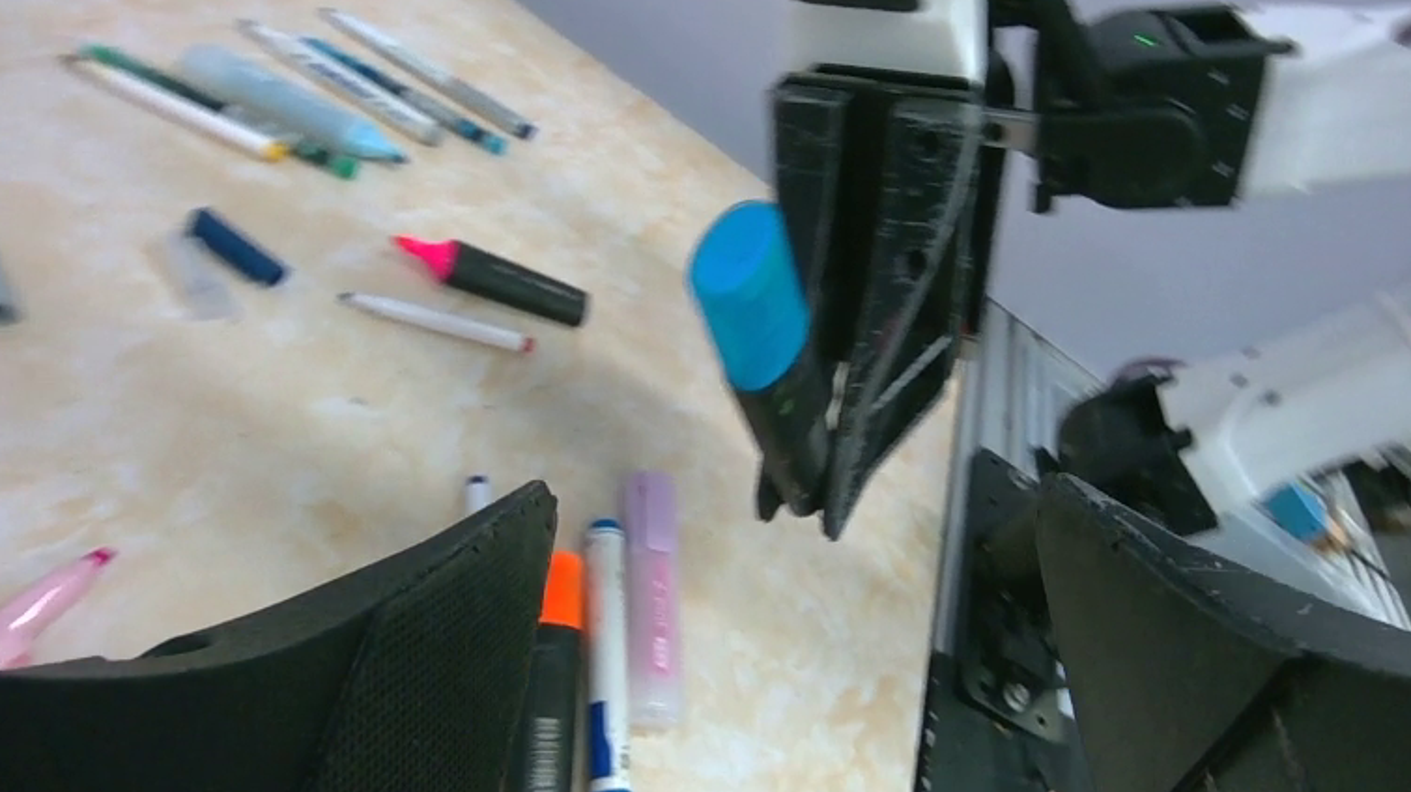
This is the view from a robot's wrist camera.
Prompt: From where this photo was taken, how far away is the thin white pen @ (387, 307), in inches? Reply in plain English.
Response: The z-distance from the camera to the thin white pen @ (387, 307) is 14.6 inches.

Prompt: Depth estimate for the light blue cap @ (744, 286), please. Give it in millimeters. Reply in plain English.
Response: The camera sees the light blue cap @ (744, 286) at a depth of 154 millimeters.

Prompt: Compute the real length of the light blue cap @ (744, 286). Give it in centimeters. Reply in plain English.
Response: A ruler laid along the light blue cap @ (744, 286) would read about 3.7 centimeters.

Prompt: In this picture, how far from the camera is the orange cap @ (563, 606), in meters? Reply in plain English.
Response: The camera is separated from the orange cap @ (563, 606) by 0.319 meters.

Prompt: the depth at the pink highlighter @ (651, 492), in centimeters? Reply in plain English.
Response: The pink highlighter @ (651, 492) appears at a camera distance of 37.7 centimeters.

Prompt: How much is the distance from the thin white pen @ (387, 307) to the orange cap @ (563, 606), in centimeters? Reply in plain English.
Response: The segment joining the thin white pen @ (387, 307) and the orange cap @ (563, 606) has a length of 16.5 centimeters.

